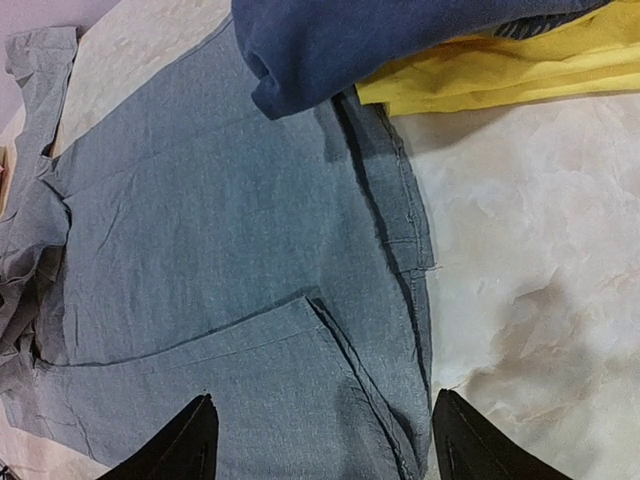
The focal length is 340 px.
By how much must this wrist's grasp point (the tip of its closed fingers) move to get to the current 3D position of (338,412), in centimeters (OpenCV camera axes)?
(0.7, 3.5, 6.4)

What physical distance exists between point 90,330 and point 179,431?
0.762 feet

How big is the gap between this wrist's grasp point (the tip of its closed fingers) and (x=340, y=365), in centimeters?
6.8

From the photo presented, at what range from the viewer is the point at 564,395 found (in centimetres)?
12.3

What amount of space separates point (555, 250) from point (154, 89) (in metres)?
0.315

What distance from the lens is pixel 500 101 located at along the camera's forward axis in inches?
5.77

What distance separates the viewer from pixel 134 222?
231 millimetres

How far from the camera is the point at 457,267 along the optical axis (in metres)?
0.153

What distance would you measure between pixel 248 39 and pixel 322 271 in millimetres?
112

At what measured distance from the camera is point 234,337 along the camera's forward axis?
0.589 feet

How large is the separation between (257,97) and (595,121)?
170 millimetres

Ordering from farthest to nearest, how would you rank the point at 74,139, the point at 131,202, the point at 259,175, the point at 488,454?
the point at 74,139 > the point at 131,202 > the point at 259,175 > the point at 488,454

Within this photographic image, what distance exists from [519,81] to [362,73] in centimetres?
8.6

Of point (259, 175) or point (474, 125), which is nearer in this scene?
point (474, 125)

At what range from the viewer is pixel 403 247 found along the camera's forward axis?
15.6cm

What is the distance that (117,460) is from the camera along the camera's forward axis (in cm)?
20.5

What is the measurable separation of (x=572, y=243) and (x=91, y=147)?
1.306 ft

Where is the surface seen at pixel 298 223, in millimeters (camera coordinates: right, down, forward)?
(-12, -8, 180)

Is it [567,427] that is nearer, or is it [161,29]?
[567,427]

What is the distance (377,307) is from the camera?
156 millimetres

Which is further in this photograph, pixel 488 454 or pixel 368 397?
pixel 368 397

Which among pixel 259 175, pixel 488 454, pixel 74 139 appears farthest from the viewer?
pixel 74 139

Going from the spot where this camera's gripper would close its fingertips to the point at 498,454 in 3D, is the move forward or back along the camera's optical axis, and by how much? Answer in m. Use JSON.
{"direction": "back", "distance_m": 0.037}

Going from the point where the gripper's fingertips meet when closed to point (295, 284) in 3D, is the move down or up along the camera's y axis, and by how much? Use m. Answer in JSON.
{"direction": "up", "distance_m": 0.029}

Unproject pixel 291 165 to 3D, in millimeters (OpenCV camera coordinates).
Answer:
(-17, -41, 189)

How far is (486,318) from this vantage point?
0.473ft

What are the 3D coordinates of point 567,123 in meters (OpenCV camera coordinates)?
(0.128, -0.060, 0.138)
